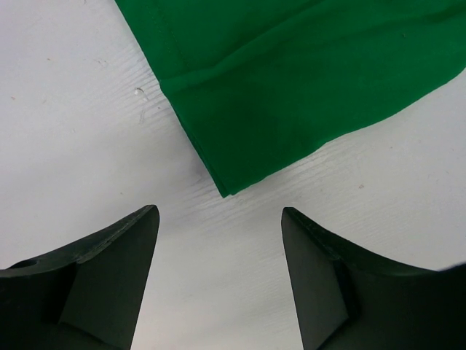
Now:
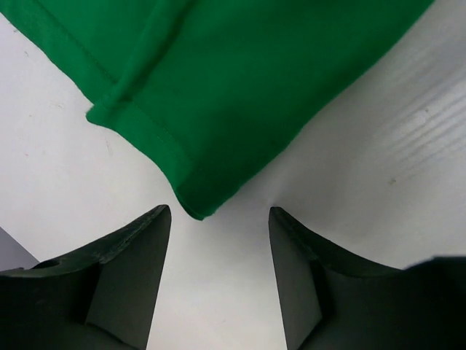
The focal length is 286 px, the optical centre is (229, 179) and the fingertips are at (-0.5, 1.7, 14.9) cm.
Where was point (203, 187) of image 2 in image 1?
[234, 170]
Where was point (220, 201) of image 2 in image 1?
[246, 185]
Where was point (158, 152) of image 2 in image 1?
[204, 133]
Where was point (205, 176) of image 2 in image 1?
[240, 162]
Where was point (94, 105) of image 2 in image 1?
[162, 80]
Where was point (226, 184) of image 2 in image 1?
[256, 172]
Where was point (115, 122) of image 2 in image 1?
[178, 98]
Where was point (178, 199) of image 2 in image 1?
[211, 175]
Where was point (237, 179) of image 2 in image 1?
[267, 167]
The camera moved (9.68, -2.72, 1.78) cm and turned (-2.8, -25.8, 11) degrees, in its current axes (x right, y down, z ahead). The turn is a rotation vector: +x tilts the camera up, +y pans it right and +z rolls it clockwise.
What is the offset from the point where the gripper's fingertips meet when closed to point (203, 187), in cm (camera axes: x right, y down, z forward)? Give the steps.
Match in image 1: (234, 170)
Lens distortion: small
Without the rotation = (234, 170) rotated by (2.8, 25.8, -11) degrees = (369, 139)
Disparity in x = 369 - 203 = 166 px
Pixels from centre = 369 - 229 = 140 px
Depth = (focal length * move right - pixels from centre * move ahead) / disparity = (286 * 9.68 - 140 * 1.78) / 166 = (2768.48 - 249.2) / 166 = 2519.28 / 166 = 15.2 cm
Right of the camera = (x - centre x) * depth / focal length = (203 - 229) * 15.2 / 286 = -1.4 cm
Down from the camera = (y - centre y) * depth / focal length = (187 - 179) * 15.2 / 286 = 0.4 cm
Offset = (right, down, depth) - fingertips = (-1.4, 0.4, 15.2) - (-0.5, 1.7, 14.9) = (-0.9, -1.3, 0.3) cm
Between the fingers? maybe
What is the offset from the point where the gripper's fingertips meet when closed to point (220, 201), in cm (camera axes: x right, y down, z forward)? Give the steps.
Match in image 1: (246, 185)
Lens distortion: small
Without the rotation = (246, 185) rotated by (2.8, 25.8, -11) degrees = (388, 153)
Disparity in x = 388 - 220 = 168 px
Pixels from centre = 388 - 229 = 159 px
Depth = (focal length * move right - pixels from centre * move ahead) / disparity = (286 * 9.68 - 159 * 1.78) / 168 = (2768.48 - 283.02) / 168 = 2485.46 / 168 = 14.8 cm
Right of the camera = (x - centre x) * depth / focal length = (220 - 229) * 14.8 / 286 = -0.5 cm
Down from the camera = (y - centre y) * depth / focal length = (201 - 179) * 14.8 / 286 = 1.1 cm
Offset = (right, down, depth) - fingertips = (-0.5, 1.1, 14.8) - (-0.5, 1.7, 14.9) = (0.0, -0.6, -0.1) cm
Between the fingers? yes
